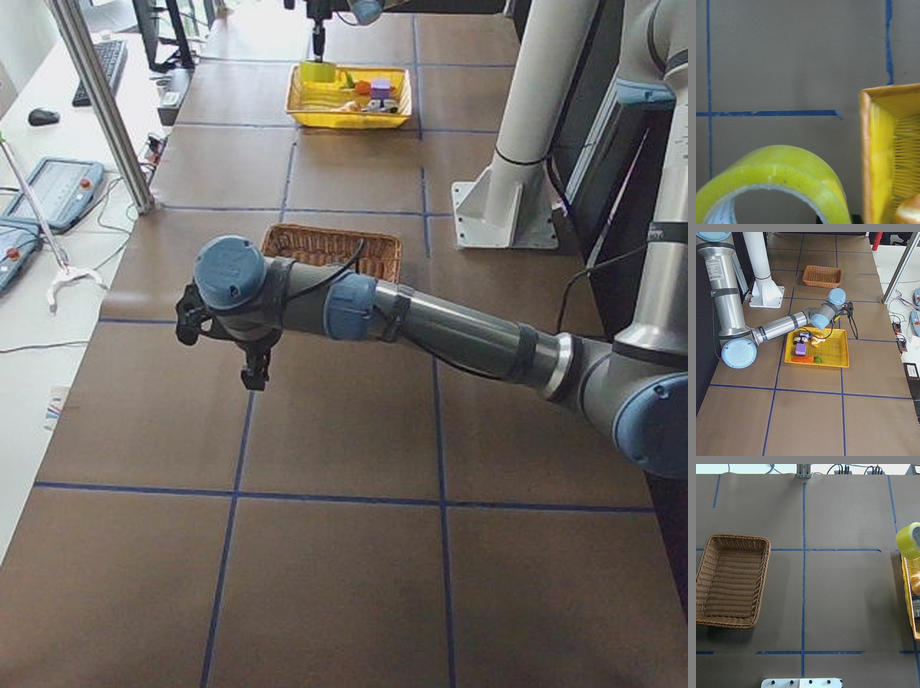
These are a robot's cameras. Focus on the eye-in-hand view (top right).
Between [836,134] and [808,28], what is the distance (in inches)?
7.70

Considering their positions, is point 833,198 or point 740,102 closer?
point 833,198

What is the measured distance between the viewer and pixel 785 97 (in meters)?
0.409

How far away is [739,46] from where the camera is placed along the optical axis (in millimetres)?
464

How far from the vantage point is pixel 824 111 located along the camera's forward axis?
1.215 feet

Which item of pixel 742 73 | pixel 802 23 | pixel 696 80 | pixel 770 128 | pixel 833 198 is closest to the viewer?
pixel 833 198

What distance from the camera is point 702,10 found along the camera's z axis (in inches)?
20.47

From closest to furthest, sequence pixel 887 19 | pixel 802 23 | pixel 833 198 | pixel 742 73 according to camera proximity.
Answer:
pixel 833 198 → pixel 887 19 → pixel 802 23 → pixel 742 73

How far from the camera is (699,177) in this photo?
1.711 feet

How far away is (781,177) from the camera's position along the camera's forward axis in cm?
11.2

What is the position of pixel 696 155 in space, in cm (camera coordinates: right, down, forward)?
(-26.4, 10.5, 52.7)

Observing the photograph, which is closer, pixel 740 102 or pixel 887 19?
pixel 887 19

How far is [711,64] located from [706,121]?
130mm

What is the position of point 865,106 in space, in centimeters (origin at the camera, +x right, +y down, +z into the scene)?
(7.2, -0.7, 26.7)

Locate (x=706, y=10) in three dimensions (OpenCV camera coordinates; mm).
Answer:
(-234, -234, 512)

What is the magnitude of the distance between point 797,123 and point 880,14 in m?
0.227

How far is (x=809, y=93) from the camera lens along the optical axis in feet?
1.262

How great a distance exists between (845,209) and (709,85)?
47.5cm

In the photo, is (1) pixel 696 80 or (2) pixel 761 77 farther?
(1) pixel 696 80

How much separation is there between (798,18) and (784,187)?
1.163ft

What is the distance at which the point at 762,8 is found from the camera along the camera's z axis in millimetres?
435

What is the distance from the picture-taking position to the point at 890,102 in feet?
0.886

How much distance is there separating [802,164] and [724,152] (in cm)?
40.6
